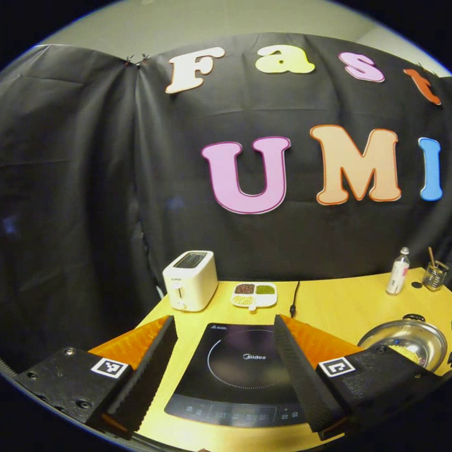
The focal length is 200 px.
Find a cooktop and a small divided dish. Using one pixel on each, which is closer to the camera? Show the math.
Cooktop: pixel (240, 376), depth ≈ 29.0 cm
Small divided dish: pixel (254, 295), depth ≈ 64.2 cm
Comparison: 29.0 < 64.2
Answer: cooktop
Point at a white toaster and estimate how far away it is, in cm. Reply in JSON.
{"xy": [190, 280], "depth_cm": 56.5}
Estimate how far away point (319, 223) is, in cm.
66.0
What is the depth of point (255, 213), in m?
0.713
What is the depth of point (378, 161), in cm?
51.4
